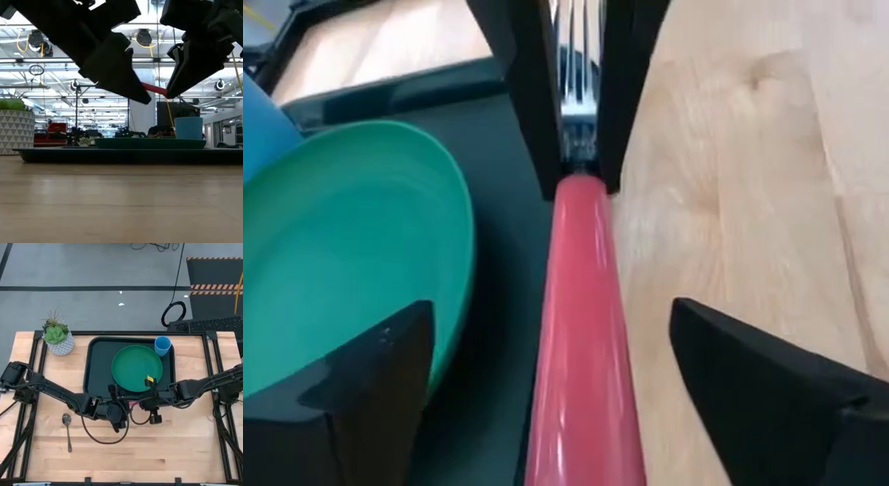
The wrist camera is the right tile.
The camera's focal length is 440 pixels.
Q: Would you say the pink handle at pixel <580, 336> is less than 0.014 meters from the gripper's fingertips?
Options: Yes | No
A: No
